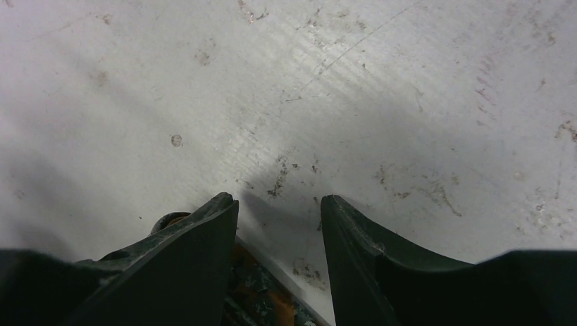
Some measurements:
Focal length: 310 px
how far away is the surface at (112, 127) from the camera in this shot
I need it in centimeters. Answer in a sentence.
Relative to the camera, the surface at (112, 127) sits at a depth of 17.5 centimeters.
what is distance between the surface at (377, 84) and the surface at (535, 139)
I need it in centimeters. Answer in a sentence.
Measured point to point, the surface at (377, 84) and the surface at (535, 139) are 6.9 centimeters apart.
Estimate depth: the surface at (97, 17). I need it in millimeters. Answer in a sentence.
The surface at (97, 17) lies at roughly 167 millimeters from the camera.
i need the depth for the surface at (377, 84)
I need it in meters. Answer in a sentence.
From the viewpoint of this photo, the surface at (377, 84) is 0.139 meters away.
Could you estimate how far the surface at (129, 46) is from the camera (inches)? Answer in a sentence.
The range from the camera to the surface at (129, 46) is 6.5 inches.
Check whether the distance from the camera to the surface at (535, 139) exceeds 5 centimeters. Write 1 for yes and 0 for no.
1
